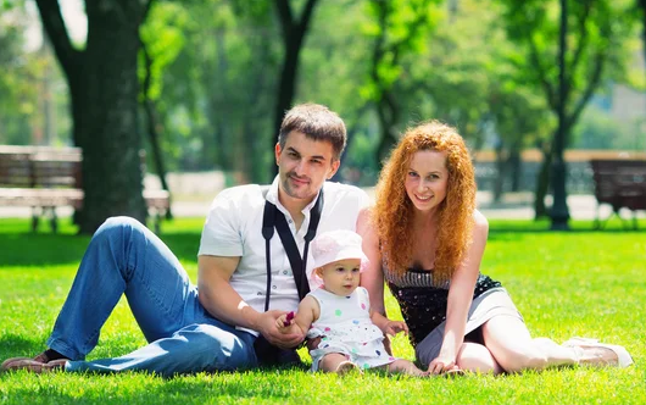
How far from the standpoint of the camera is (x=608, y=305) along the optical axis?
843 cm

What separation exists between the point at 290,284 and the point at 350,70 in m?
42.7

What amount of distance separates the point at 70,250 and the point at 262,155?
4393cm

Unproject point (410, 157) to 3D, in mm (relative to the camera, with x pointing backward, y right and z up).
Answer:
(-5580, 458, 234)

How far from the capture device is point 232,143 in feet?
180

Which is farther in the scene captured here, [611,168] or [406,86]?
[406,86]

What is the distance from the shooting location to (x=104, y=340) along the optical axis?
6796mm

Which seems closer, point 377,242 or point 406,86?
point 377,242

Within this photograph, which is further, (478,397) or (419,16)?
(419,16)

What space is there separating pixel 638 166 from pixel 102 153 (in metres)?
9.82

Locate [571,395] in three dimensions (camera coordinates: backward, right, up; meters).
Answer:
(-4.83, 1.13, -0.88)

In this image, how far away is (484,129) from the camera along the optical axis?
52161 millimetres

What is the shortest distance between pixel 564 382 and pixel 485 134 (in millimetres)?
49252

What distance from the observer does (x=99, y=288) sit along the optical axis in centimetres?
531

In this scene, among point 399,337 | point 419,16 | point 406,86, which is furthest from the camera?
point 406,86

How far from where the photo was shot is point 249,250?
543 centimetres

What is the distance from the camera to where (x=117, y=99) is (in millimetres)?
15393

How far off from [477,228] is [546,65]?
2684 cm

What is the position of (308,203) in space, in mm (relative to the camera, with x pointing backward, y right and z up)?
(-5527, -73, -3)

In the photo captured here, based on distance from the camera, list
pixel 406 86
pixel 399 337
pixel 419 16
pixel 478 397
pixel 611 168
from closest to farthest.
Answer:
pixel 478 397, pixel 399 337, pixel 611 168, pixel 419 16, pixel 406 86

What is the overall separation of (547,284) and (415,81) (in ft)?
111

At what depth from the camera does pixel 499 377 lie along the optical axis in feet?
17.4

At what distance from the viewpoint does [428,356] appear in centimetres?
571
